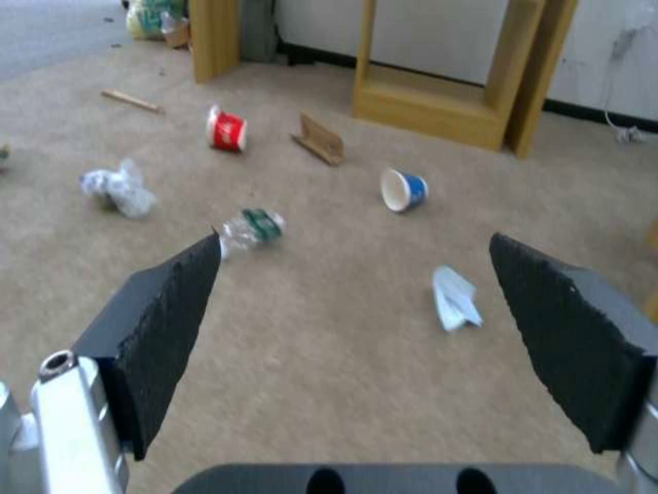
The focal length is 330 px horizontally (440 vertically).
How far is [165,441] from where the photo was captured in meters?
0.44

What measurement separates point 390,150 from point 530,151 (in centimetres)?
60.2

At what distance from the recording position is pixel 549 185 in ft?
3.61

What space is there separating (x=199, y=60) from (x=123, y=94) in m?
0.31

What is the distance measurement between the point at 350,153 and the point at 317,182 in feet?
0.70

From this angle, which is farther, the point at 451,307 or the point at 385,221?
the point at 385,221

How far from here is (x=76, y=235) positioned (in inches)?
26.89

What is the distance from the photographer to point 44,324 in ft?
1.76

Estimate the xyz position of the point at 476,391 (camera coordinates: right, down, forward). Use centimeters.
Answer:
(24.3, 18.2, 54.2)

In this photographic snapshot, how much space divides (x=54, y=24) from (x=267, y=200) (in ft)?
5.83

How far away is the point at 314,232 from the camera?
30.80 inches

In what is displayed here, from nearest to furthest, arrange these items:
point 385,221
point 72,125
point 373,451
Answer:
1. point 373,451
2. point 385,221
3. point 72,125

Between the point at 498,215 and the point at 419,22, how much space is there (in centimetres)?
106.2

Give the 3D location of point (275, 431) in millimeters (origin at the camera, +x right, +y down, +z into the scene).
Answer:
(-75, 198, 464)

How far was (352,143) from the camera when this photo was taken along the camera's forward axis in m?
1.15

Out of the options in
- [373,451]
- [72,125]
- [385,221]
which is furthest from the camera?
[72,125]

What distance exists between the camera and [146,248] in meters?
0.68

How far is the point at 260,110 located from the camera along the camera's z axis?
1.26 metres

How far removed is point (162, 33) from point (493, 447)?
1.94m

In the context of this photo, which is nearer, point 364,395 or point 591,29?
point 364,395

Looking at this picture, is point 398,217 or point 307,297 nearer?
point 307,297

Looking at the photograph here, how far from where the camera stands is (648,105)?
1.59 metres

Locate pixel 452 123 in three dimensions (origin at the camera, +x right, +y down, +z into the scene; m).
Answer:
(0.463, -0.343, 1.236)
